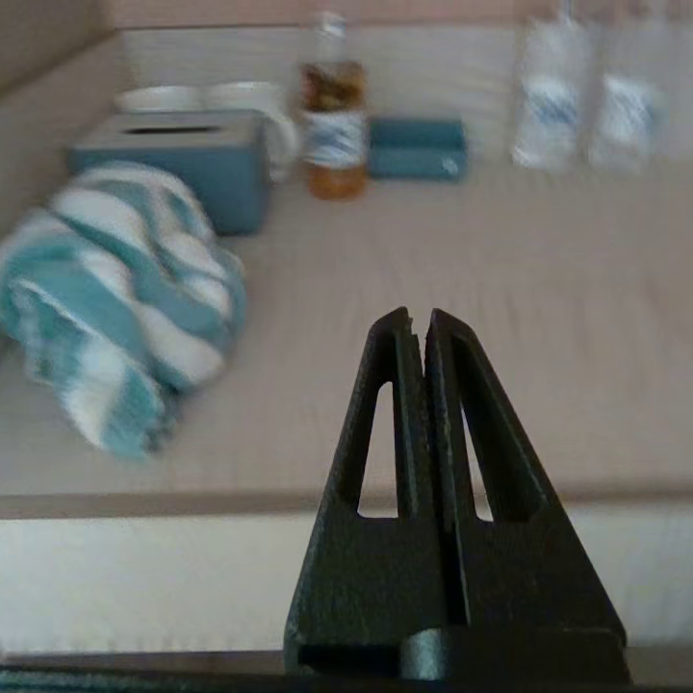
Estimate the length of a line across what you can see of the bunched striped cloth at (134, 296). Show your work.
Actual size ≈ 16.4 cm
Edges: (36, 379), (214, 230)
Size in the image = √((214 − 36)² + (379 − 230)²) = 232 px
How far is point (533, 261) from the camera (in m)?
0.555
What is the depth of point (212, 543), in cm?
36.4
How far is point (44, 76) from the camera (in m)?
0.507
